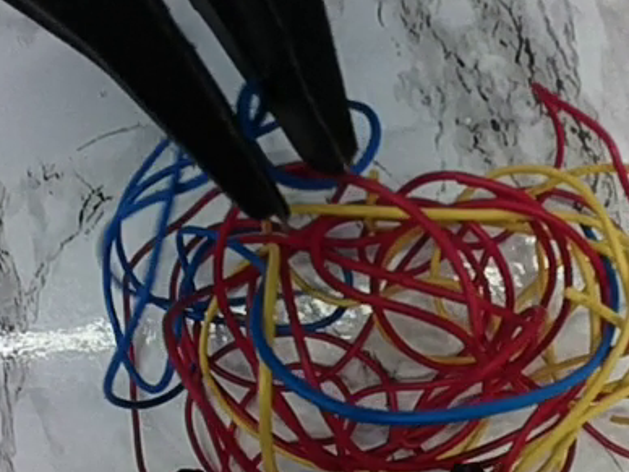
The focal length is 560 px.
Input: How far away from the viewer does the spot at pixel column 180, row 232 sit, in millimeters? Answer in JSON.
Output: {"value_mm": 142}
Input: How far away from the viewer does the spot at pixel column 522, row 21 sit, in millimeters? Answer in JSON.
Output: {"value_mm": 137}
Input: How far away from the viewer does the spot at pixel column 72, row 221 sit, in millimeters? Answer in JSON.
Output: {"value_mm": 155}
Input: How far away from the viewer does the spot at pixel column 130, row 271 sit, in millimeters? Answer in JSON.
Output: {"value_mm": 149}
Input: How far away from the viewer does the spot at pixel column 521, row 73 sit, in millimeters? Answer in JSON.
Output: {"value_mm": 136}
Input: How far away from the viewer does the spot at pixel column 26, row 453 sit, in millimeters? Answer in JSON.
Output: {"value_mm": 151}
